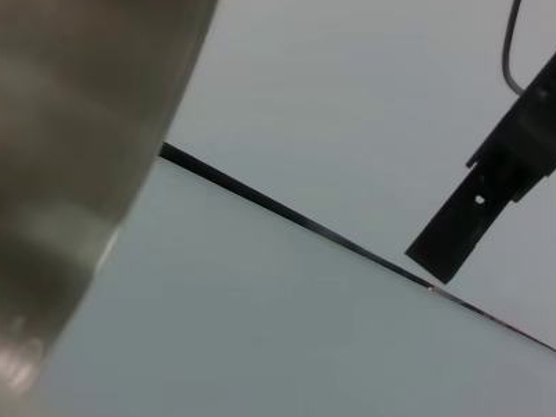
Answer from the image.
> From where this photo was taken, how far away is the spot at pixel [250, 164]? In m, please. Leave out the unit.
0.869
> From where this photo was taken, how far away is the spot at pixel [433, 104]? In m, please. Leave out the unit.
0.798
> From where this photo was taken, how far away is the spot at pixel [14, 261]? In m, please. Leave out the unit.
0.279
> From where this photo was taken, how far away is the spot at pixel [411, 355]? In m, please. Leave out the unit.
0.766
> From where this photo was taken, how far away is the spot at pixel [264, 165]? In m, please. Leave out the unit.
0.866
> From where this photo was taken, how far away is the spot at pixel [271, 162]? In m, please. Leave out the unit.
0.863
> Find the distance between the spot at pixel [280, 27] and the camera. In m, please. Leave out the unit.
0.804
